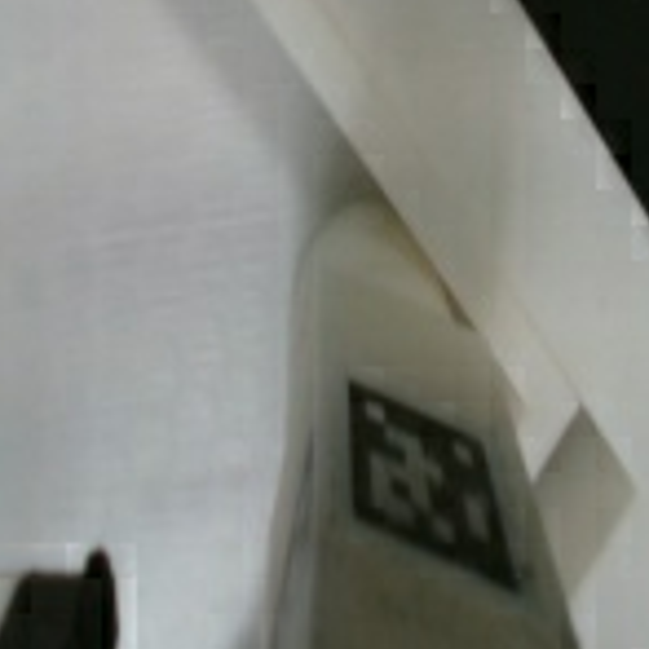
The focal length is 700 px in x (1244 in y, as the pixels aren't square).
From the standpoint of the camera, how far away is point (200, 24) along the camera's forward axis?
0.135m

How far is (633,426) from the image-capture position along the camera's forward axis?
0.124m

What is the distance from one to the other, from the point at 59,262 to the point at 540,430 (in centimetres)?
9.7

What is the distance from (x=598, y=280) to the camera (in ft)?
0.386

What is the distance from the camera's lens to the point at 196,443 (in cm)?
15.5

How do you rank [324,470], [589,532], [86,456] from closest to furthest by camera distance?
[324,470], [589,532], [86,456]

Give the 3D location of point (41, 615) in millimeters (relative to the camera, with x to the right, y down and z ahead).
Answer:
(-30, 18, 78)

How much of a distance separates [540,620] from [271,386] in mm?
85

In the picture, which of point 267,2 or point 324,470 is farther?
point 267,2

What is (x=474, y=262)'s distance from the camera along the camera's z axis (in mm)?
117

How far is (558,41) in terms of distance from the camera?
13.8 cm

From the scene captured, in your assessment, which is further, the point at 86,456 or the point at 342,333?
the point at 86,456

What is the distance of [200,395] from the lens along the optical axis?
0.152 m

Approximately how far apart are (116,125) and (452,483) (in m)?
0.084

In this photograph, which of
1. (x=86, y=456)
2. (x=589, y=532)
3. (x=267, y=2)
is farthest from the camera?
(x=86, y=456)

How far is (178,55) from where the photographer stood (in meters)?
0.137

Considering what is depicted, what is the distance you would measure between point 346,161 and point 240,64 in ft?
0.078

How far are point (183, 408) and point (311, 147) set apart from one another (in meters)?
0.043

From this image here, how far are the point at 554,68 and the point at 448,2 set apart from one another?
18mm

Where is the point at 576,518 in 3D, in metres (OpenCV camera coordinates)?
(0.049, 0.021, 0.135)

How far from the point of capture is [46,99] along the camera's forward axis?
138 millimetres

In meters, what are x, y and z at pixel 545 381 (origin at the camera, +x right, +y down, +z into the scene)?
(0.039, 0.006, 0.122)

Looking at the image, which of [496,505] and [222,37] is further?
[222,37]
